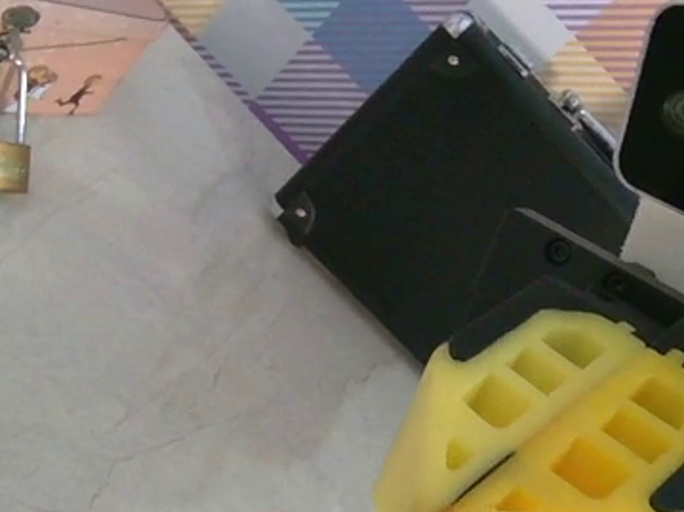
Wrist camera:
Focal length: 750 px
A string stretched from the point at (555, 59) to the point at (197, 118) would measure 0.324m.
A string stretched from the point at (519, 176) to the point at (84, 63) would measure 0.289m.
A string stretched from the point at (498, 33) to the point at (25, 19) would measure 0.431m.
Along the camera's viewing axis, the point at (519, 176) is 0.513m out.
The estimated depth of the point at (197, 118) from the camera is 0.620m.
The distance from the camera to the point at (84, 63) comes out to 0.461m.
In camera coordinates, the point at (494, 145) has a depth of 0.511m.
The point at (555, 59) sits 0.676m from the camera.
